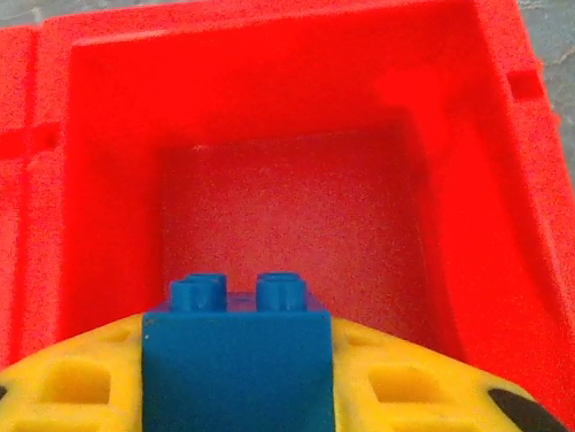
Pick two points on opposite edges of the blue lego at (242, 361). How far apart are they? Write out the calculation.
True size ≈ 3.0 cm
Edges: (141, 361), (332, 361)
Size in the image = 332 − 141 = 191 px
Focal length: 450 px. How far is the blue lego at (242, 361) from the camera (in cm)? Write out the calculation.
Depth = focal length × true size ÷ size in the image = 450 × 3.0 ÷ 191 = 7.1 cm
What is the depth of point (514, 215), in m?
0.098
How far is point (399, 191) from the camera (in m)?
0.171
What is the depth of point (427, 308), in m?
0.156
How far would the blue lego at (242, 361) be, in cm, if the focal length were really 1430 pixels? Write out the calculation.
Depth = focal length × true size ÷ size in the image = 1430 × 3.0 ÷ 191 = 22.5 cm
